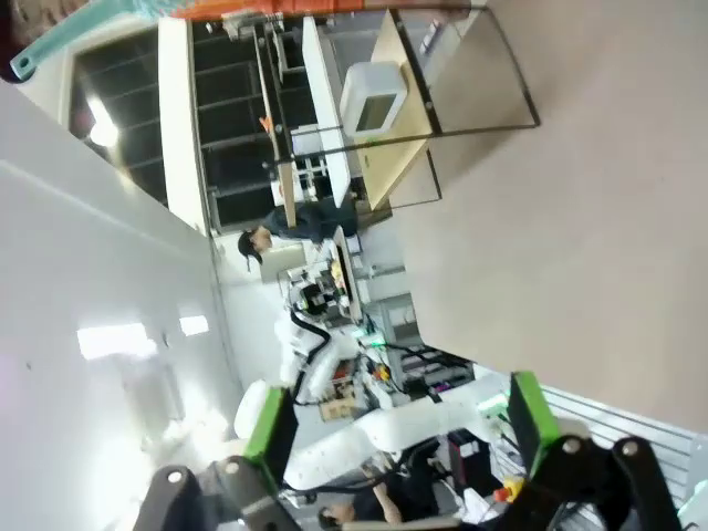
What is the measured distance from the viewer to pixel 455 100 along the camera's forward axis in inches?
26.59

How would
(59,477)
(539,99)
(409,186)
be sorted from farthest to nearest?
1. (59,477)
2. (409,186)
3. (539,99)

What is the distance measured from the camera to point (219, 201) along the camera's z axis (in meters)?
5.879

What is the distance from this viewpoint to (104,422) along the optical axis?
207.9 cm

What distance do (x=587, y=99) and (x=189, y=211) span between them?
5785 millimetres

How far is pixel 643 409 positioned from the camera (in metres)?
0.369

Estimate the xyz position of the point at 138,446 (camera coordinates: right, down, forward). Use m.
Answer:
(-1.567, 1.250, 2.404)

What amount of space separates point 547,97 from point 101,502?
264.5 cm

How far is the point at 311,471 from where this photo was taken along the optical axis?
919 millimetres

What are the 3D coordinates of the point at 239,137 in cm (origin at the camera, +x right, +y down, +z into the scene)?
(-181.9, -214.0, 584.5)

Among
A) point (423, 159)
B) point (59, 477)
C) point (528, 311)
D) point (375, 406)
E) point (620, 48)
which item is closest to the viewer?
point (620, 48)

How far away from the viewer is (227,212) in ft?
19.366

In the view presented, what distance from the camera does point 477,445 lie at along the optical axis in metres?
2.158

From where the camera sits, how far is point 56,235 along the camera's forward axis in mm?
1987

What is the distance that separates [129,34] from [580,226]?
23.355 ft

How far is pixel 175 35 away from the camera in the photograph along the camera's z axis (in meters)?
5.221

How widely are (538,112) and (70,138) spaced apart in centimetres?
292.7

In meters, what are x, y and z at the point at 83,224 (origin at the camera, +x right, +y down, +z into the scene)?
(-1.911, -0.350, 2.338)

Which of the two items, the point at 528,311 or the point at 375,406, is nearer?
the point at 528,311

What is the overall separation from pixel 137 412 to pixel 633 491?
318.6 cm

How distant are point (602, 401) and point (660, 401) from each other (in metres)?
0.114

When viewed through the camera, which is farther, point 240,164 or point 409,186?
point 240,164

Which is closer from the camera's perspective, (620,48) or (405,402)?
(620,48)
